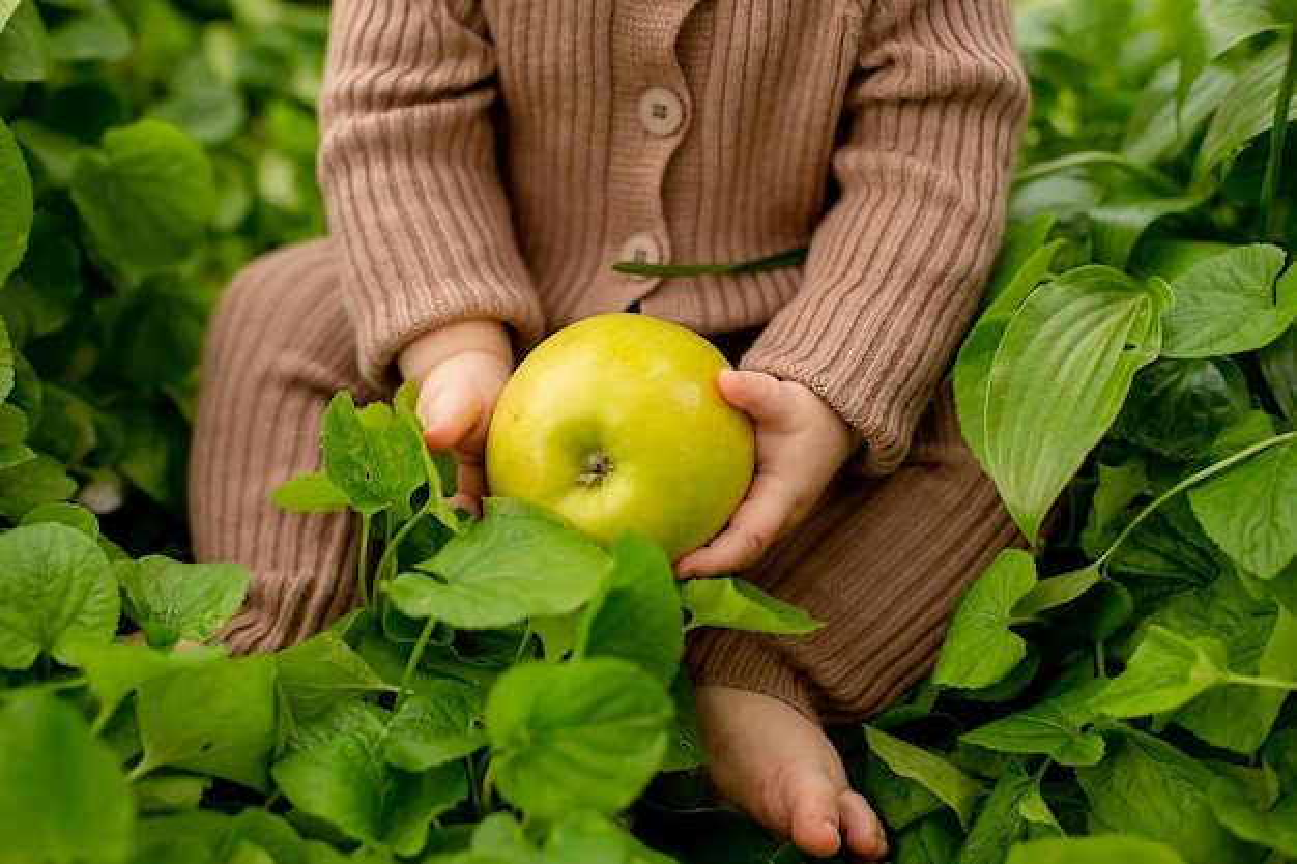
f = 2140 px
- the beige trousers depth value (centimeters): 75
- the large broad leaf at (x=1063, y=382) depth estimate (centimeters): 67
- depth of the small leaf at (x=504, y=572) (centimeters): 61
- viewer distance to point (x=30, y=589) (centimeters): 60
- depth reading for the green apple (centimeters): 65
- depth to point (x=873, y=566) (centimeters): 74
